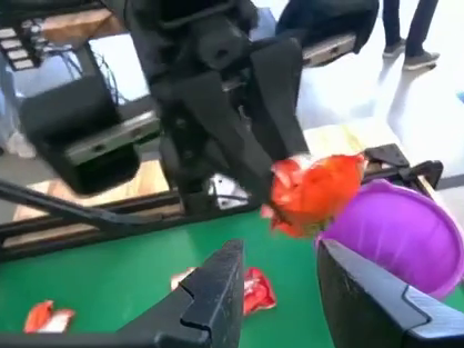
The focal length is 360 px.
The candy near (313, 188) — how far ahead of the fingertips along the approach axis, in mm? Approx. 36 mm
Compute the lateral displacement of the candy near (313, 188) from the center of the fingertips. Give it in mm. 12 mm right
